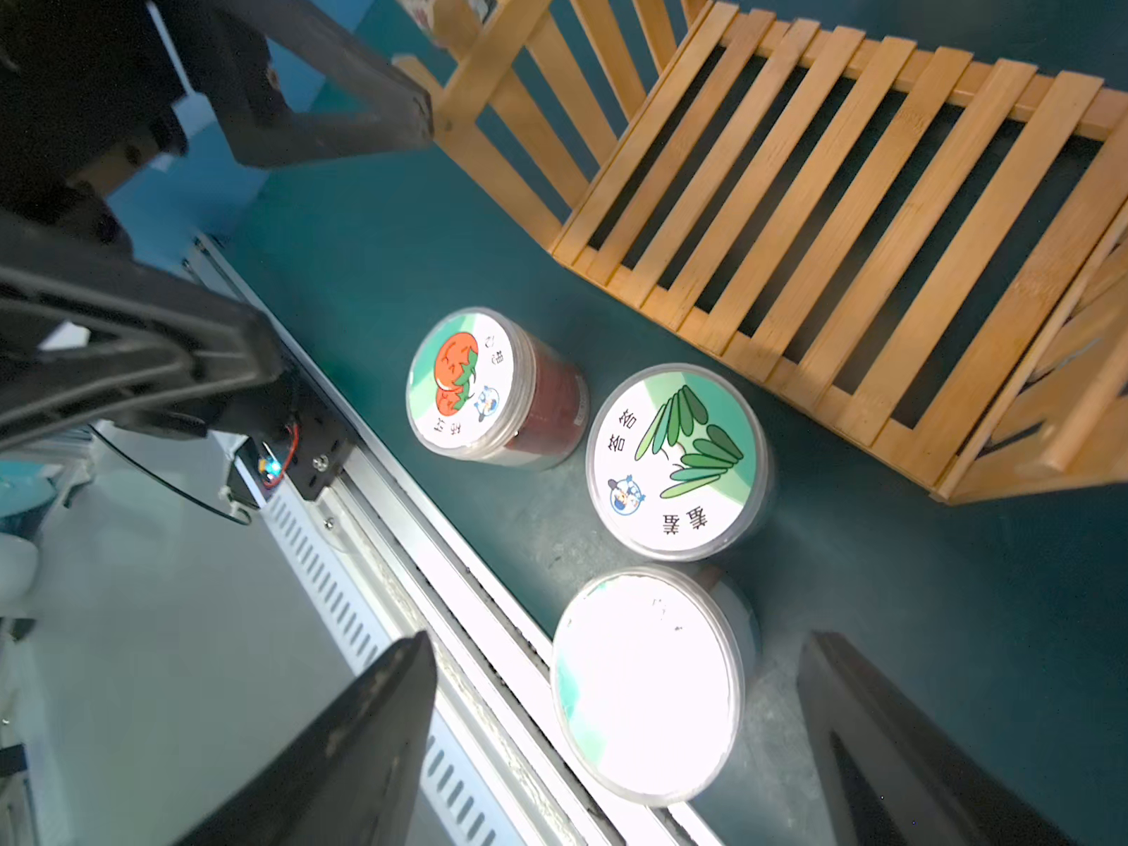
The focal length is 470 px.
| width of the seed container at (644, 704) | 8.2 centimeters |
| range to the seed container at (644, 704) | 19.2 centimeters |
